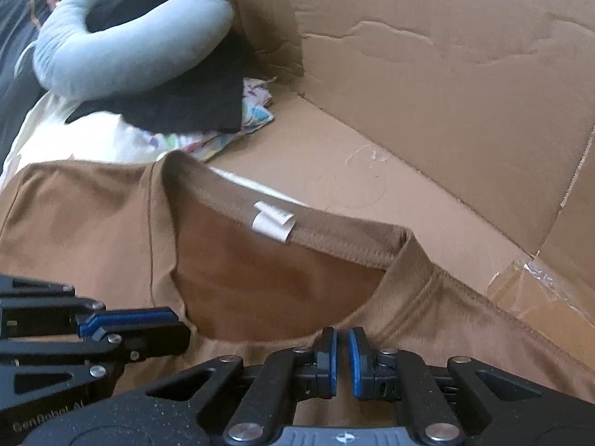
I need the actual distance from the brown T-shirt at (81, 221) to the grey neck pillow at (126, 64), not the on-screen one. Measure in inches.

roughly 6.7 in

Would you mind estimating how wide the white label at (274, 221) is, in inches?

I'd say 0.7 in.

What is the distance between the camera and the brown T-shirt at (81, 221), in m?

Approximately 0.208 m.

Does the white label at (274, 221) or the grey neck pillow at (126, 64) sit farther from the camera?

The grey neck pillow, by depth.

